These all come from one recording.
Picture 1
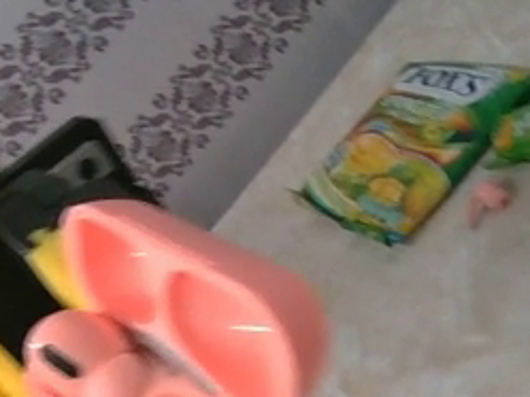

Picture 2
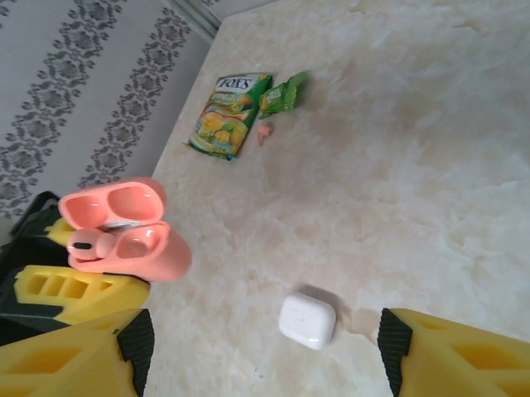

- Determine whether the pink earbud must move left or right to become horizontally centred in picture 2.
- Right.
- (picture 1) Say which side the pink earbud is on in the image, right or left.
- Left.
